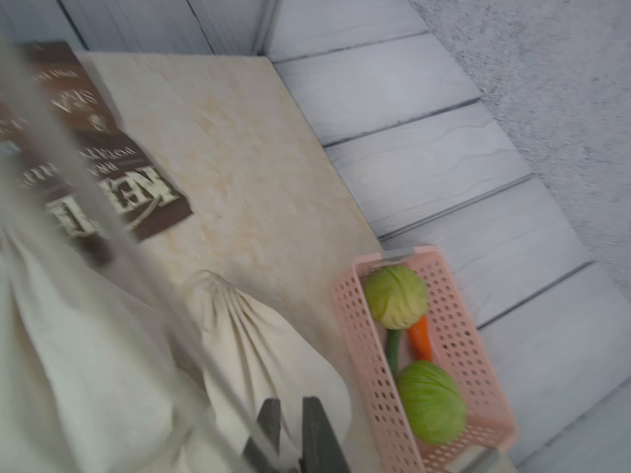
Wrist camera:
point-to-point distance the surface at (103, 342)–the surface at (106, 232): 14.7 centimeters
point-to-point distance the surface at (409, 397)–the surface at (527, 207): 30.5 centimeters
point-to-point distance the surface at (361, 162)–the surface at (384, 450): 44.8 centimeters
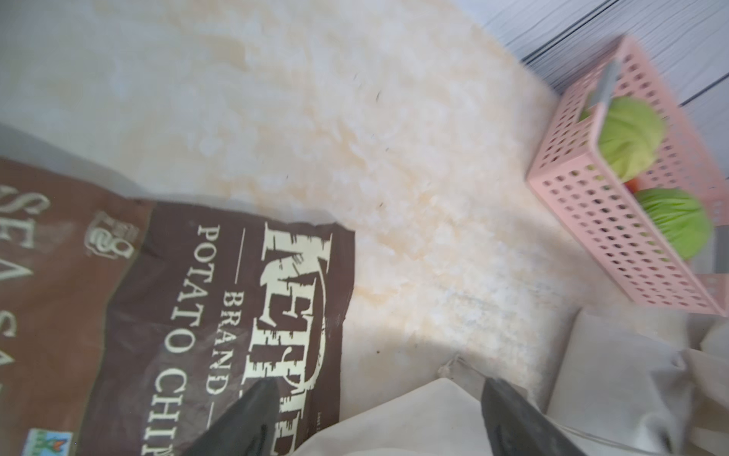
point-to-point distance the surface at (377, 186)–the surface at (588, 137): 21.8 centimeters
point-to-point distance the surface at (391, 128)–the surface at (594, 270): 32.8 centimeters
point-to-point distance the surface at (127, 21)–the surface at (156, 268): 16.8 centimeters
